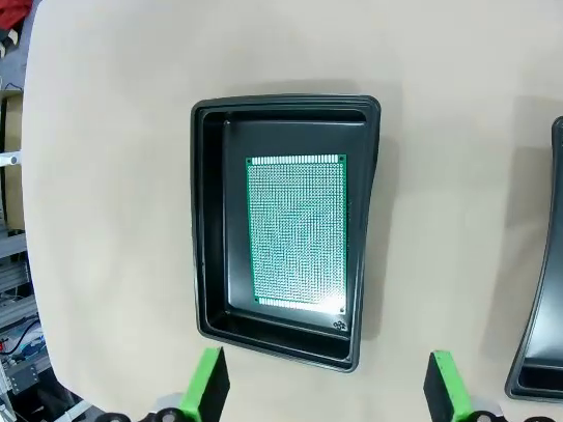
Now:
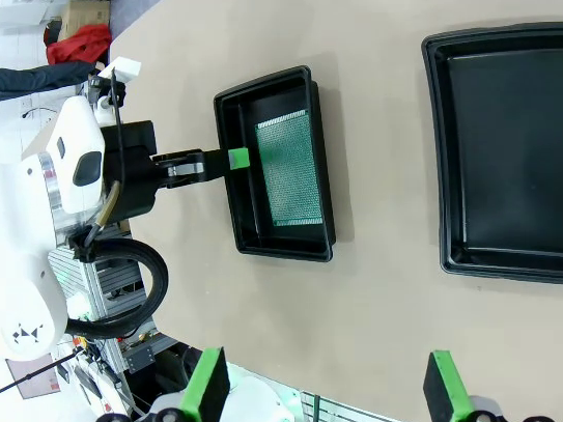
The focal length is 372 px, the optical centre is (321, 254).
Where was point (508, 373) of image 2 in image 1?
out of view
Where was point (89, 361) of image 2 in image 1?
out of view
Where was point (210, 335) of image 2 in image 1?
[136, 407]
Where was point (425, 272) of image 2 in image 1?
[466, 382]
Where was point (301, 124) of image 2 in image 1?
[331, 175]
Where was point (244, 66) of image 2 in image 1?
[243, 68]
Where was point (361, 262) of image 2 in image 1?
[382, 365]
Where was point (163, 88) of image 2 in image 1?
[102, 74]
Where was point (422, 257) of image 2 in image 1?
[466, 367]
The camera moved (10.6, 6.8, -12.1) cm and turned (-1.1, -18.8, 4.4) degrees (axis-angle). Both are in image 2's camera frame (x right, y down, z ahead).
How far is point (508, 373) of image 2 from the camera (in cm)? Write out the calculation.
Match in image 1: out of view, so can't triangulate
Estimated depth ≈ 31.3 cm
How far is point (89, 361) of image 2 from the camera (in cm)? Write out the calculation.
Match in image 1: out of view, so can't triangulate
Estimated depth ≈ 164.7 cm
